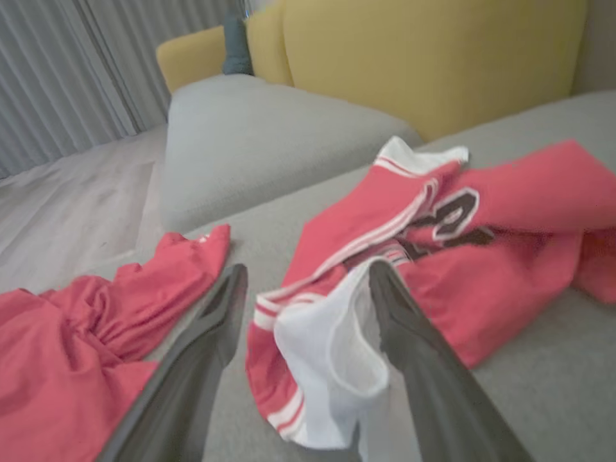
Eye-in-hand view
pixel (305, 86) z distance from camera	134.4 cm
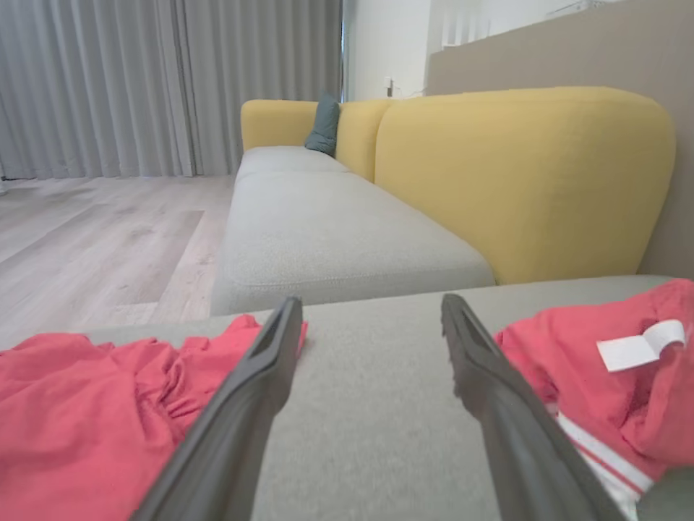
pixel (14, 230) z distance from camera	191.3 cm
